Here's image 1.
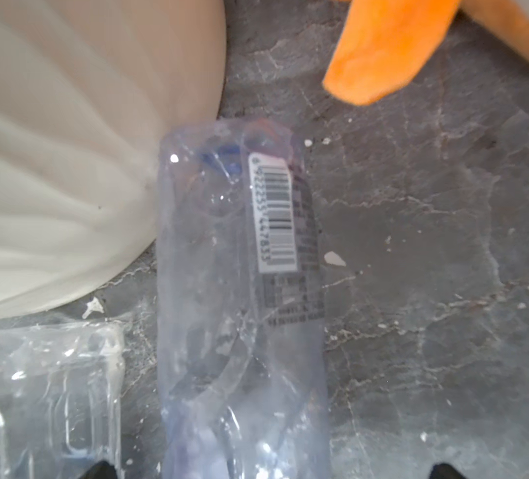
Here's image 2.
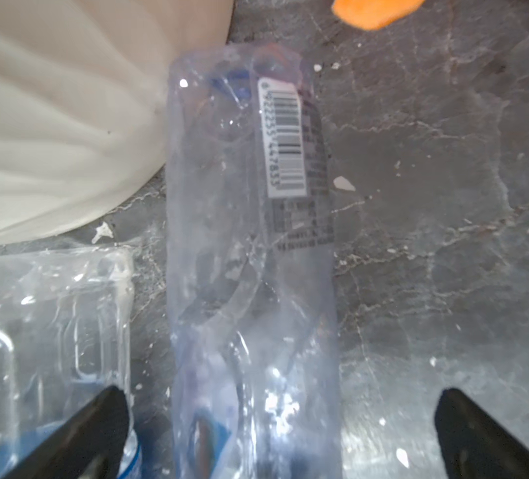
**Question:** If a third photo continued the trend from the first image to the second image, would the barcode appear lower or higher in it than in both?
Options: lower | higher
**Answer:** higher

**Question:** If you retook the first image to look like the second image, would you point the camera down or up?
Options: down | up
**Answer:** down

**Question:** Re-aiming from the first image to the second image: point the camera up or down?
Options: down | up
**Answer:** down

